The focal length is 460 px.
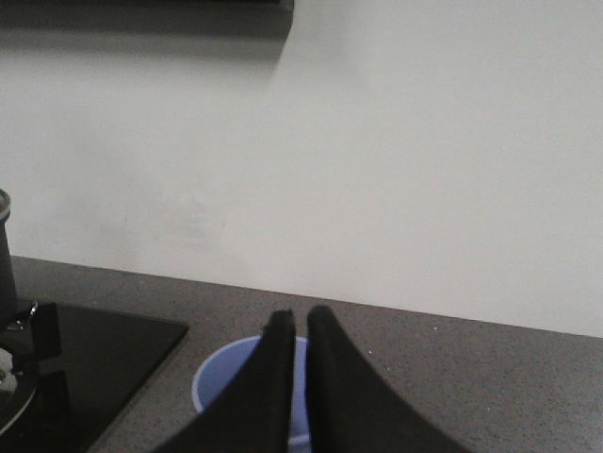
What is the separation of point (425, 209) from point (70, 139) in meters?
0.42

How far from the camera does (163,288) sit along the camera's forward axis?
1.814 feet

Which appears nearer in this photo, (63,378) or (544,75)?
(63,378)

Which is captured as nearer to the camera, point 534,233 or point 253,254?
point 534,233

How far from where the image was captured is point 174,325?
0.47 meters

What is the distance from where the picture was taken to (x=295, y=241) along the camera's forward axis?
1.766 ft

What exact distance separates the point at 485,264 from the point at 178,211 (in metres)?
0.36

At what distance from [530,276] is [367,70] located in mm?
276

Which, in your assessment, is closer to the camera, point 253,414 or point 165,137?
point 253,414

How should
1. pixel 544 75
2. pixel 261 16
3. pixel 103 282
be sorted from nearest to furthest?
pixel 544 75
pixel 261 16
pixel 103 282

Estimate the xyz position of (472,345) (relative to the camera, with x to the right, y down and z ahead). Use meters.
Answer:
(0.166, 0.128, 0.460)

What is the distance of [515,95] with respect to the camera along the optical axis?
444mm

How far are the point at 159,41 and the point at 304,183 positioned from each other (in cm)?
22.0

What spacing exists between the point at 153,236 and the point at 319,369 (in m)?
0.53

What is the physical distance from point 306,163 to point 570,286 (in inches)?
12.07

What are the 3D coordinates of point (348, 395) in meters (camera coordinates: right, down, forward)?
(0.006, 0.026, 0.069)

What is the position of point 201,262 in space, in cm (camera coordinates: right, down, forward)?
(-12.9, 5.7, 57.1)

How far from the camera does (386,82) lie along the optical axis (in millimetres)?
467

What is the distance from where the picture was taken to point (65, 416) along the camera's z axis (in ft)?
1.12

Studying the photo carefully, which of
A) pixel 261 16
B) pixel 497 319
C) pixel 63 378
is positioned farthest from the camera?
pixel 497 319

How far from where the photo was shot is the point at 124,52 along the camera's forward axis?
517 millimetres

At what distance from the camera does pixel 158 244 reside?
575 mm

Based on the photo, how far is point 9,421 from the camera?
1.077 ft
